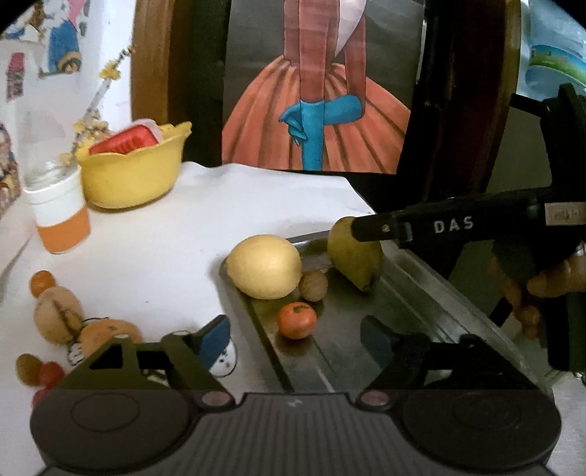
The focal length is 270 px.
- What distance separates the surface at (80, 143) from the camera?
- Close to 0.235 m.
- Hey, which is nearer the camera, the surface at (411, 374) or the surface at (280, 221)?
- The surface at (411, 374), by the look of it.
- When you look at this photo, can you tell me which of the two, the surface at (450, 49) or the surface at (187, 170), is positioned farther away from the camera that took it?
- That's the surface at (450, 49).
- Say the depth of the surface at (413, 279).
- 0.269 m from the camera.
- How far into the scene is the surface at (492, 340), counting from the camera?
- The camera is 0.190 m from the surface at (492, 340).
